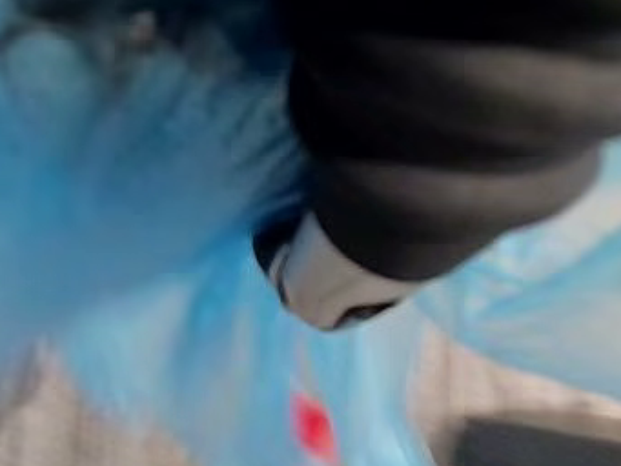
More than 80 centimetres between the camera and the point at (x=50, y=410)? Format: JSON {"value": false}
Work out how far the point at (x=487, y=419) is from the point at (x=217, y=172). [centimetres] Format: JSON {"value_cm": 86.3}
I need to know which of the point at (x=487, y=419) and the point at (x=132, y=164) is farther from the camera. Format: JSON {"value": "point at (x=487, y=419)"}
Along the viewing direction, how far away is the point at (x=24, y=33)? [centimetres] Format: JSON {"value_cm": 8.4}
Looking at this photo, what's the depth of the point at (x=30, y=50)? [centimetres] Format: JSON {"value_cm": 8.6}
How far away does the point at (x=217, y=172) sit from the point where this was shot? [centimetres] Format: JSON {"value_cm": 9.6}
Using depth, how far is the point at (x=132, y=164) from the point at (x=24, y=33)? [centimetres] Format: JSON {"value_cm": 2.6}
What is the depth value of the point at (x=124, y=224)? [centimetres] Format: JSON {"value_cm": 10.4}
